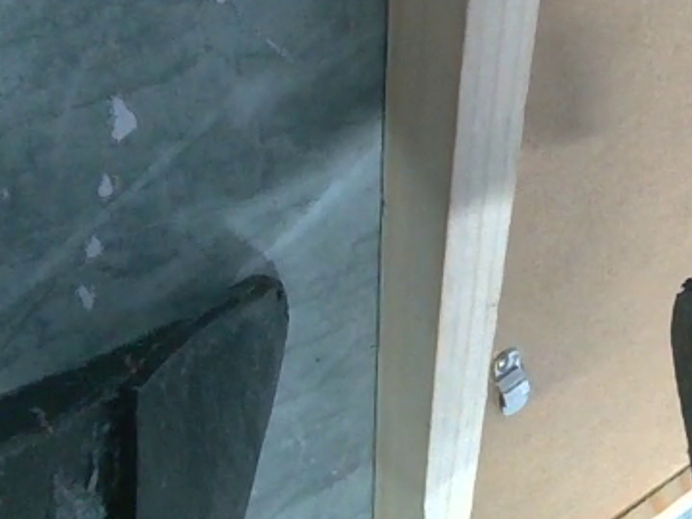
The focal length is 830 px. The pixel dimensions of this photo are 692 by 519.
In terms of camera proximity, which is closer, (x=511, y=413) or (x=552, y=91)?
(x=552, y=91)

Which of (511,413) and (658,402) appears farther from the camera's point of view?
(658,402)

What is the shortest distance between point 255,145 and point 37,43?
0.037 m

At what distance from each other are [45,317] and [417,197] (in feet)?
0.202

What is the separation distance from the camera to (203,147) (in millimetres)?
134

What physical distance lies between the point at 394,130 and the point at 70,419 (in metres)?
0.077

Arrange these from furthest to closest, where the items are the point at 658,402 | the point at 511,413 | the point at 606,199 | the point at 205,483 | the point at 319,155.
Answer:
the point at 658,402 → the point at 511,413 → the point at 606,199 → the point at 319,155 → the point at 205,483

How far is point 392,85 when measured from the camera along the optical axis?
143 millimetres

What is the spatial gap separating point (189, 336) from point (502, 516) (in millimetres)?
150

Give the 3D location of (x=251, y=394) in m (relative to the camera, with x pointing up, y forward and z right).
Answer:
(-0.021, 0.138, -0.014)

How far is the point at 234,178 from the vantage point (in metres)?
0.140

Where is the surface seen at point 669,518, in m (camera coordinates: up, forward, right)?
(-0.098, 0.304, 0.122)

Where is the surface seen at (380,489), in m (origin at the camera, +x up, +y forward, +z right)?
(-0.056, 0.210, 0.009)

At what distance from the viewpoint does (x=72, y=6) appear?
0.112 m

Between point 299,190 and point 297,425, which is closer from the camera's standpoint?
point 299,190

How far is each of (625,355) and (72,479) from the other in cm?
17.4

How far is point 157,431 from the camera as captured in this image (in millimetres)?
104

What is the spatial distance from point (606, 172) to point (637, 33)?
0.032 metres

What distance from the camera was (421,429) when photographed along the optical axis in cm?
17.8

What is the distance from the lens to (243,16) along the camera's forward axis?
0.406 ft

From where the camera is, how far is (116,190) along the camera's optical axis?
0.131 meters

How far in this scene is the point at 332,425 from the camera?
191 mm

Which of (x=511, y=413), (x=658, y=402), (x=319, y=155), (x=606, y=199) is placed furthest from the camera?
(x=658, y=402)
